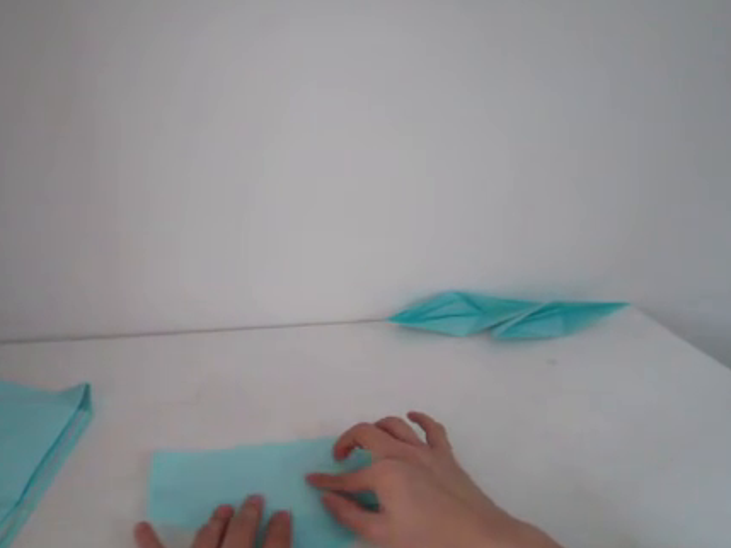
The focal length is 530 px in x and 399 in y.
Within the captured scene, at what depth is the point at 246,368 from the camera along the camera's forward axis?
0.545 meters

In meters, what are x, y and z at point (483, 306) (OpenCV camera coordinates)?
(0.135, 0.052, 0.666)

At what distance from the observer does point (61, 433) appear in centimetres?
42.2

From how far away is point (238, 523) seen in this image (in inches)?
13.67

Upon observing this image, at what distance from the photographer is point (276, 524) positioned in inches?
14.26

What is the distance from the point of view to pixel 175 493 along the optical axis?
15.10 inches

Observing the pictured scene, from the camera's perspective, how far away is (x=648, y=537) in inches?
15.50

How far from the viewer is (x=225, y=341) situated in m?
0.592

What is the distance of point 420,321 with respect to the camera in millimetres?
655

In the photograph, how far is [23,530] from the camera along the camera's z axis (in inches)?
13.45
